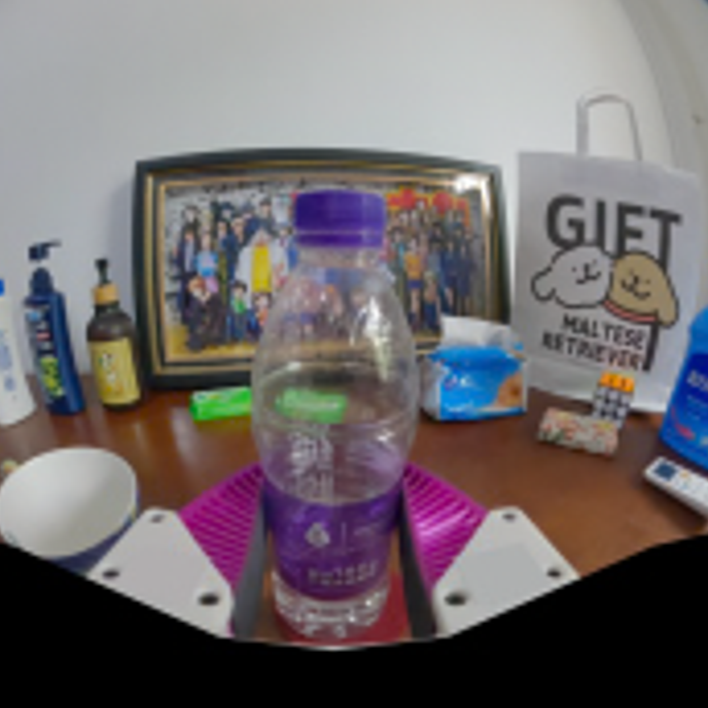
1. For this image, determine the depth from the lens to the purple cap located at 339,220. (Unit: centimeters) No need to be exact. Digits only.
9
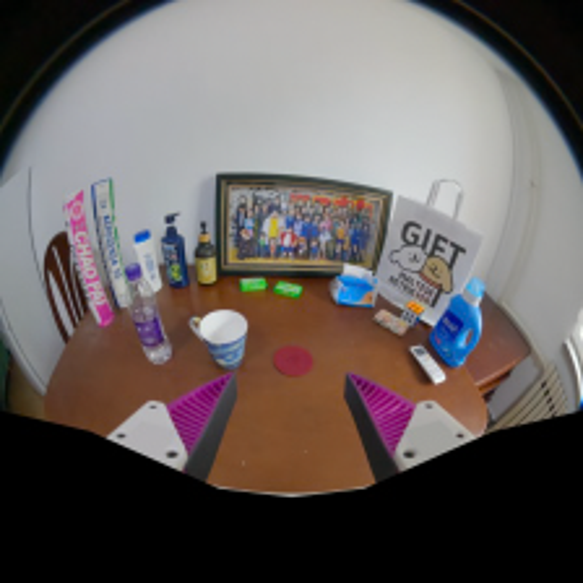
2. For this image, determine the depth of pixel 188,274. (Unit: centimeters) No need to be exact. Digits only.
75
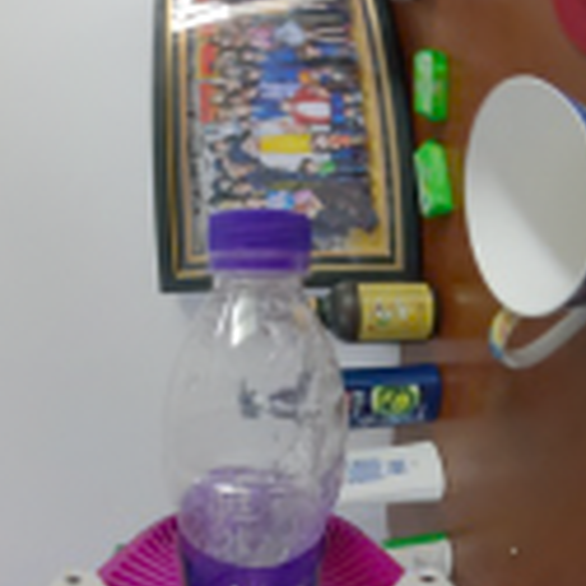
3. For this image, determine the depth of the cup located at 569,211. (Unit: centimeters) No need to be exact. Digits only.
16
